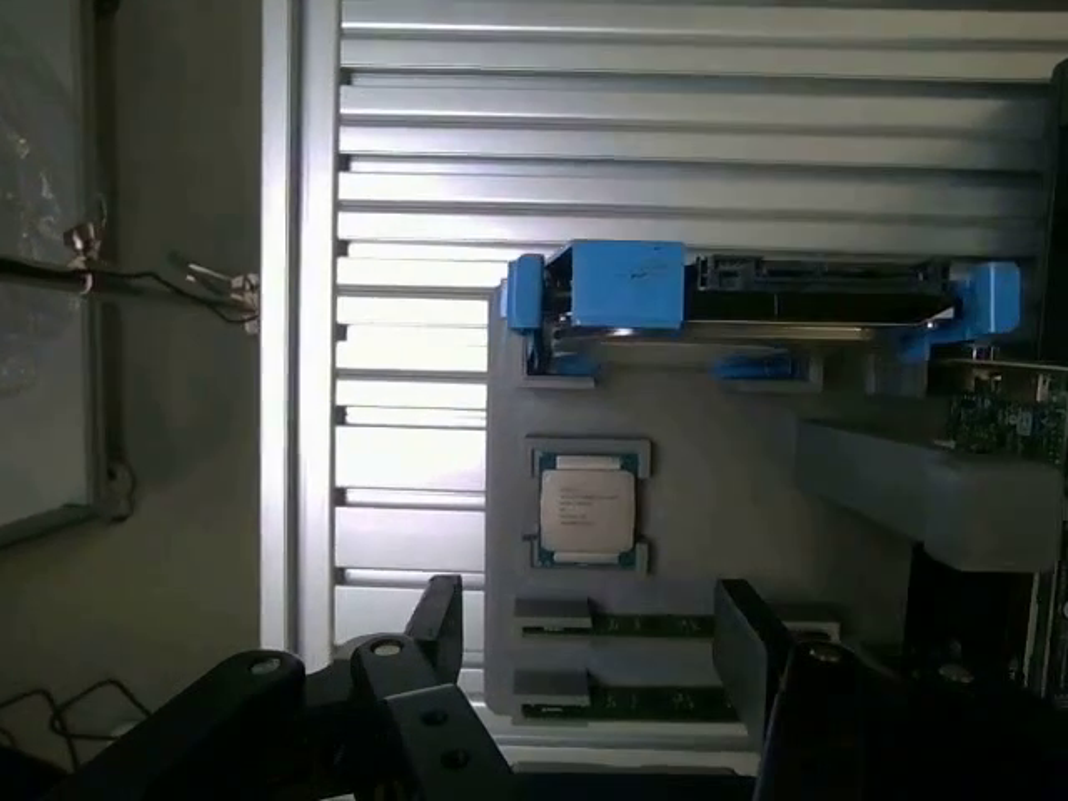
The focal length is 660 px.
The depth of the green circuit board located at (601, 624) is 30.4 cm.
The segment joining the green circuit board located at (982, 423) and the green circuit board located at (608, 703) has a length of 20.1 cm.
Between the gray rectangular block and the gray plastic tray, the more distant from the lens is the gray plastic tray.
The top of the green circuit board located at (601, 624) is 2.3 cm above the table.
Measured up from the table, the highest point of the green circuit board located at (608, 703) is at 2.1 cm.
